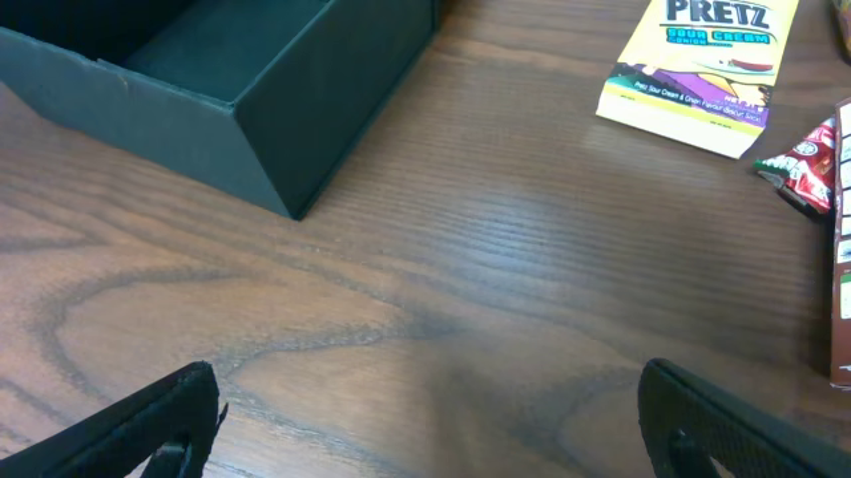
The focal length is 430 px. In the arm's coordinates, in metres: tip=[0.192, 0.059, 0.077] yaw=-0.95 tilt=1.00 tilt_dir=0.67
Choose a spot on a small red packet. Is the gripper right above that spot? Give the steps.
Small red packet: at (811, 167)
Spot straight below the gripper: (436, 445)
Error right in the image ≈ 0.184 m
Error up in the image ≈ 0.122 m
Image right, in the arm's axes = (cos(yaw), sin(yaw)) = (cos(-0.95), sin(-0.95)) = (0.582, -0.813)
Image up, in the arm's axes = (-sin(yaw), cos(yaw)) = (0.813, 0.582)
Move = error right * image right + error up * image up = 0.184 * (0.582, -0.813) + 0.122 * (0.813, 0.582) = (0.206, -0.079) m
Goal = tip + move = (0.192, 0.059) + (0.206, -0.079) = (0.398, -0.020) m
Distance to move = sqrt(0.206^2 + (-0.079)^2) = 0.221 m
Lined up (within 0.02 m)? 0.221 >= 0.02, so no
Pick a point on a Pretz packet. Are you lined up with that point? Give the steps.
Pretz packet: at (704, 60)
Spot straight below the gripper: (436, 445)
Error right in the image ≈ 0.147 m
Error up in the image ≈ 0.187 m
Image right, in the arm's axes = (cos(yaw), sin(yaw)) = (cos(-0.95), sin(-0.95)) = (0.582, -0.813)
Image up, in the arm's axes = (-sin(yaw), cos(yaw)) = (0.813, 0.582)
Move = error right * image right + error up * image up = 0.147 * (0.582, -0.813) + 0.187 * (0.813, 0.582) = (0.238, -0.011) m
Goal = tip + move = (0.192, 0.059) + (0.238, -0.011) = (0.430, 0.048) m
Distance to move = sqrt(0.238^2 + (-0.011)^2) = 0.238 m
Lined up (within 0.02 m)? 0.238 >= 0.02, so no
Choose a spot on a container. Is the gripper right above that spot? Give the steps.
Container: at (266, 92)
Spot straight below the gripper: (436, 445)
Error right in the image ≈ -0.064 m
Error up in the image ≈ 0.120 m
Image right, in the arm's axes = (cos(yaw), sin(yaw)) = (cos(-0.95), sin(-0.95)) = (0.582, -0.813)
Image up, in the arm's axes = (-sin(yaw), cos(yaw)) = (0.813, 0.582)
Move = error right * image right + error up * image up = -0.064 * (0.582, -0.813) + 0.120 * (0.813, 0.582) = (0.060, 0.122) m
Goal = tip + move = (0.192, 0.059) + (0.060, 0.122) = (0.252, 0.181) m
Distance to move = sqrt(0.060^2 + 0.122^2) = 0.136 m
Lined up (within 0.02 m)? 0.136 >= 0.02, so no
